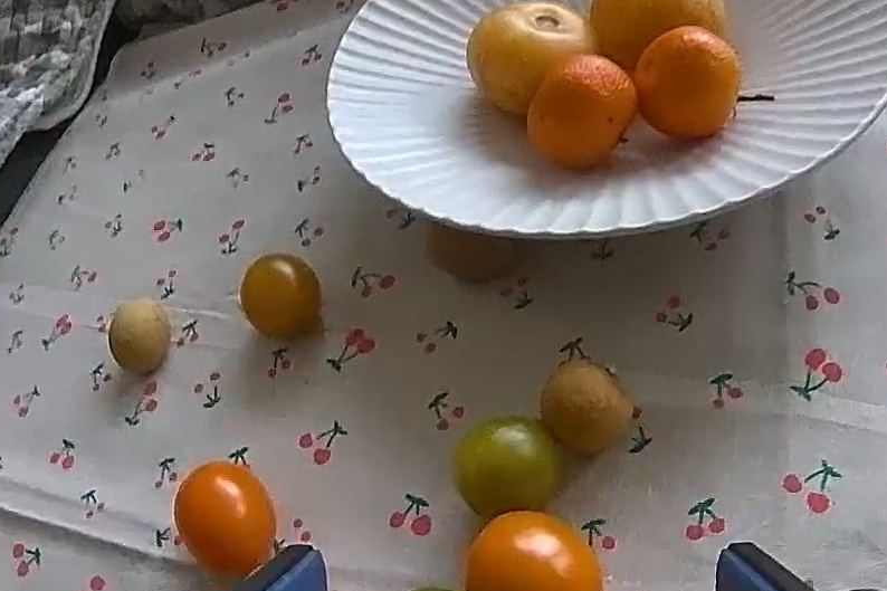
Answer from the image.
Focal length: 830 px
- In the real world, how wide is the round orange fruit at pixel (x=580, y=113)? Measure in cm. Just the number.
= 3.0
- depth of the white ribbed plate
Measure in cm. Just the number.
= 27.5
- Range to the round orange fruit at pixel (x=580, y=113)? Measure in cm. Just the number.
= 25.0
